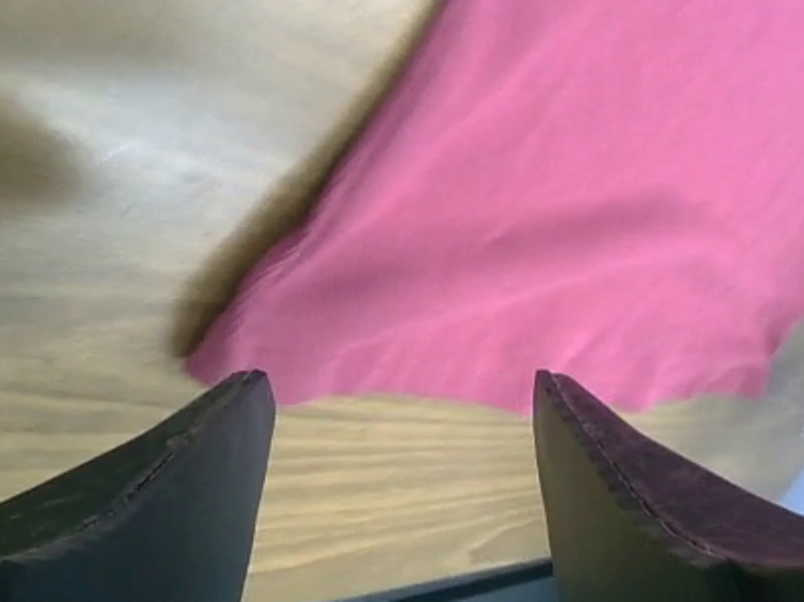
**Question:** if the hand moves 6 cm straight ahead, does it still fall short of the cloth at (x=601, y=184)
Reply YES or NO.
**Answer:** YES.

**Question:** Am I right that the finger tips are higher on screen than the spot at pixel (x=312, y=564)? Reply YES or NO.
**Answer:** YES.

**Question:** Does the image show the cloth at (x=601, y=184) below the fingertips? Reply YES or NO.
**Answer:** NO.

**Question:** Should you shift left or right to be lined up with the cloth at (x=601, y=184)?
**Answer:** right

